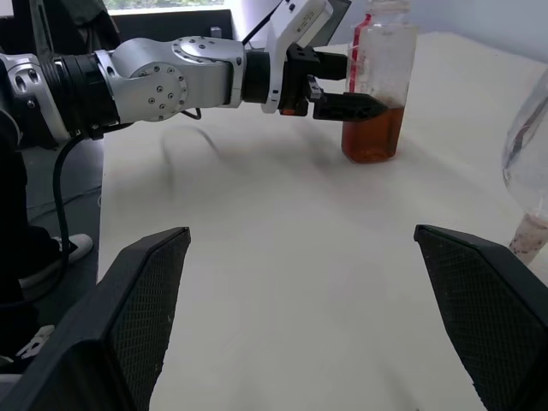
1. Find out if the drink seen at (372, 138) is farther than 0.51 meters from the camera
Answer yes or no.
no
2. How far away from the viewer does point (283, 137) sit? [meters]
around 0.431 meters
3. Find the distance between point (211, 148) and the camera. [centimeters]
around 41.3 centimeters
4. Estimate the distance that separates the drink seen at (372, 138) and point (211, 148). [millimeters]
around 189 millimeters
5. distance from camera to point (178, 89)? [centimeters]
around 30.6 centimeters
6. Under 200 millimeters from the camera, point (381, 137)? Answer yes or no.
no
